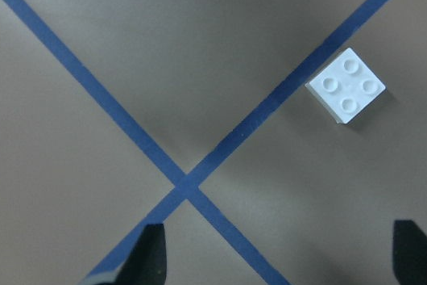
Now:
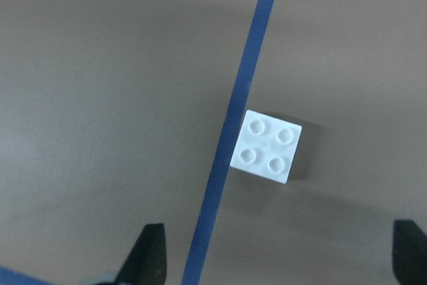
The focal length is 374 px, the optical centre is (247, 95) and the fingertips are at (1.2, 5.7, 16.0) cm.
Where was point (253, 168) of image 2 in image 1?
[327, 96]
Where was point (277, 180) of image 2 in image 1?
[340, 117]
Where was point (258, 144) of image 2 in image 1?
[342, 79]
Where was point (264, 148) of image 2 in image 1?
[345, 87]
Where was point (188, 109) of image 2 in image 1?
[293, 20]
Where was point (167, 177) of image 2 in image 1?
[245, 63]
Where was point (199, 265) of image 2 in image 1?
[231, 148]
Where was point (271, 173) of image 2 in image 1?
[340, 109]
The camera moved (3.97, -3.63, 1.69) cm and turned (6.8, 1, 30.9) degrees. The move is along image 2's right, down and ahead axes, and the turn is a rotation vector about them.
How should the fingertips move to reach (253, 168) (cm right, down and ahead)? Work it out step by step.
Same point in image 1: (327, 96)
Lens distortion: small
Corrected for the turn = (327, 96) rotated by (-6.8, -1, -30.9) degrees = (321, 99)
Shift in y = 99 − 168 = -69 px
Pixels from centre = 99 − 95 = 4 px
Depth = (focal length × move down − pixels from centre × move ahead) ÷ shift = (374 × (-3.63) − 4 × 1.69) ÷ (-69) = (-1357.62 − 6.76) ÷ (-69) = -1364.38 ÷ (-69) = 19.8 cm
Right of the camera = (x − centre x) × depth ÷ focal length = (253 − 247) × 19.8 ÷ 374 = 0.3 cm
Down from the camera = (y − centre y) × depth ÷ focal length = (168 − 95) × 19.8 ÷ 374 = 3.9 cm
Offset = (right, down, depth) − fingertips = (0.3, 3.9, 19.8) − (1.2, 5.7, 16.0) = (-0.9, -1.8, 3.8) cm
Between the fingers? no
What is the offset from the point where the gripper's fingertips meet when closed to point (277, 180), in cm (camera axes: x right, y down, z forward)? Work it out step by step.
Same point in image 1: (340, 117)
Lens distortion: small
Corrected for the turn = (340, 117) rotated by (-6.8, -1, -30.9) degrees = (344, 110)
Shift in y = 110 − 180 = -70 px
Pixels from centre = 110 − 95 = 15 px
Depth = (focal length × move down − pixels from centre × move ahead) ÷ shift = (374 × (-3.63) − 15 × 1.69) ÷ (-70) = (-1357.62 − 25.35) ÷ (-70) = -1382.97 ÷ (-70) = 19.8 cm
Right of the camera = (x − centre x) × depth ÷ focal length = (277 − 247) × 19.8 ÷ 374 = 1.6 cm
Down from the camera = (y − centre y) × depth ÷ focal length = (180 − 95) × 19.8 ÷ 374 = 4.5 cm
Offset = (right, down, depth) − fingertips = (1.6, 4.5, 19.8) − (1.2, 5.7, 16.0) = (0.4, -1.2, 3.8) cm
Between the fingers? no
